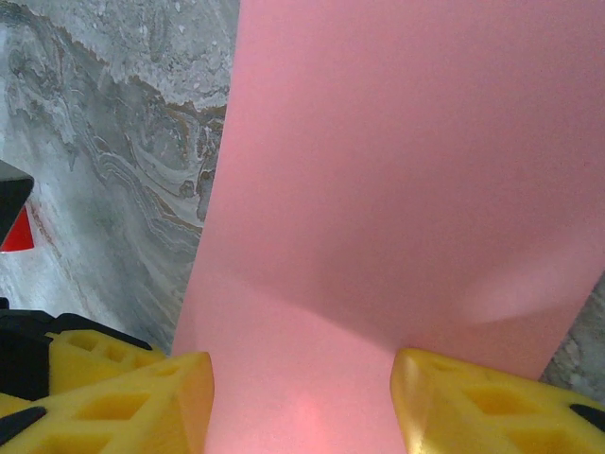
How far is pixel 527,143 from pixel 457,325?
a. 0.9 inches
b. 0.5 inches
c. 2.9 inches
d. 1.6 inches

d

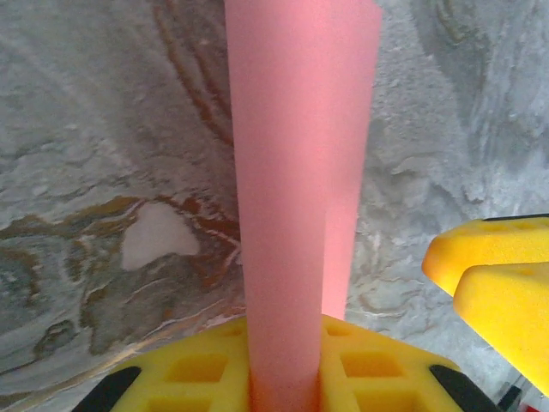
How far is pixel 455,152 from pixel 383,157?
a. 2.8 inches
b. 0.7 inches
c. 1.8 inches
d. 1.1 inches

a

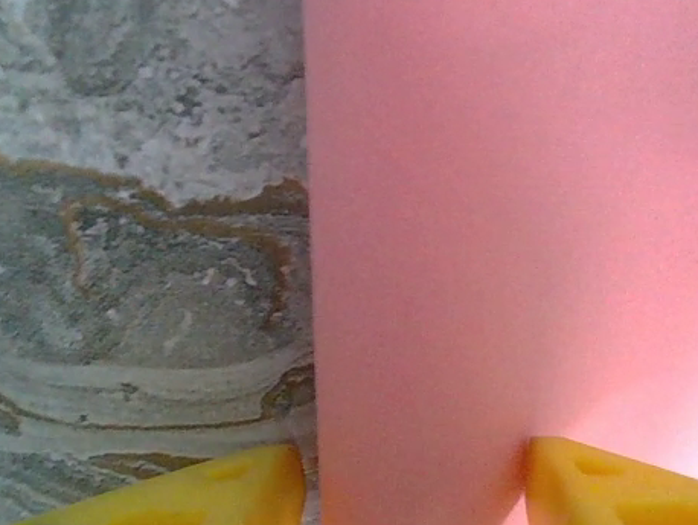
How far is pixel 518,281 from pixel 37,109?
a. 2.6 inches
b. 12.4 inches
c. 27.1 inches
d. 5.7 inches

a

